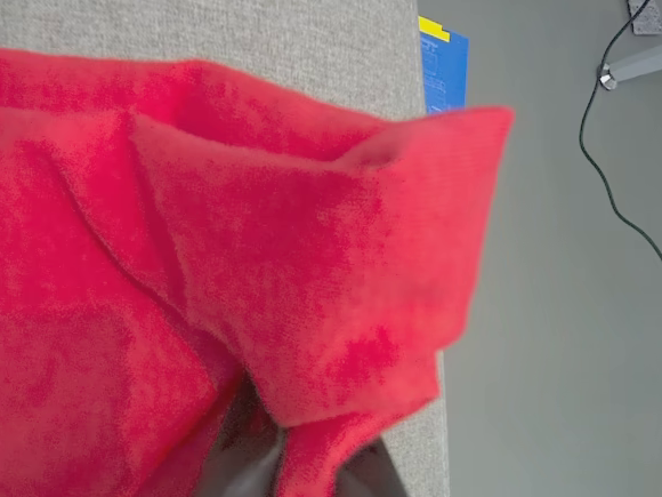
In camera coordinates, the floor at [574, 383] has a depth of 91cm.
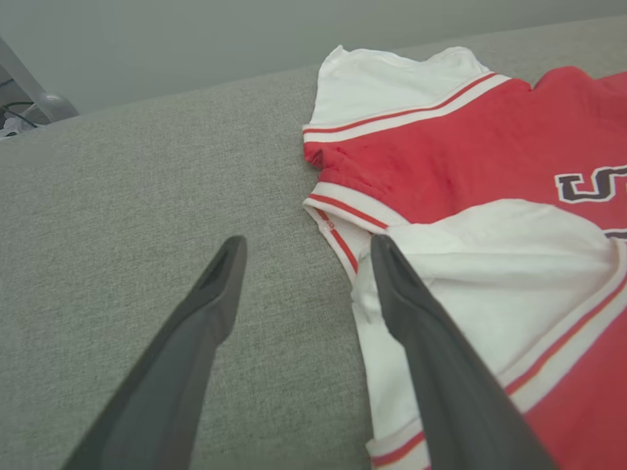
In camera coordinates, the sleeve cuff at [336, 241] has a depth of 18cm.
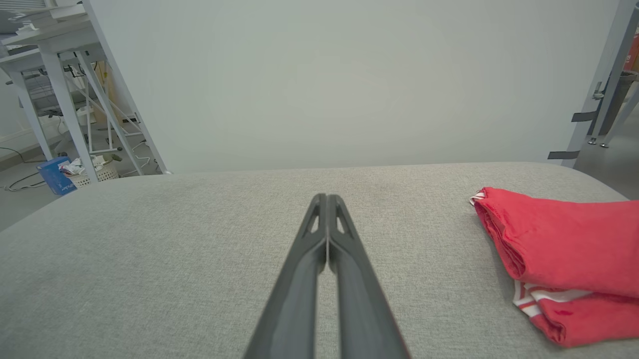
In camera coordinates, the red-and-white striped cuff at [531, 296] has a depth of 20cm.
